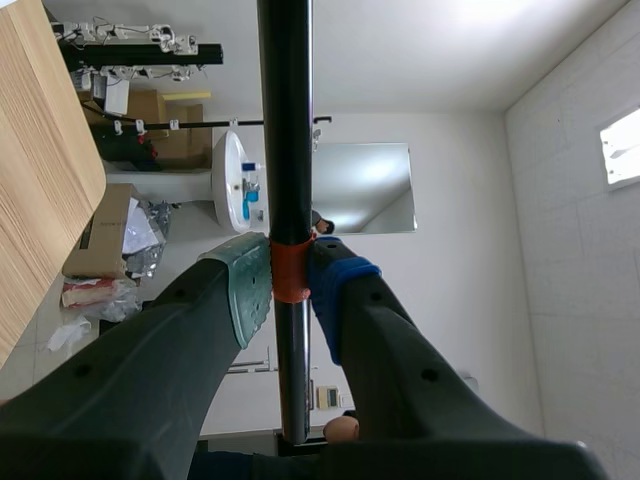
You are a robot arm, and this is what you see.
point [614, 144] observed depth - 171 cm
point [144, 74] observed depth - 174 cm
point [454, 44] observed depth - 187 cm
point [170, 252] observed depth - 230 cm
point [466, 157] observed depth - 256 cm
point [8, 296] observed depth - 38 cm
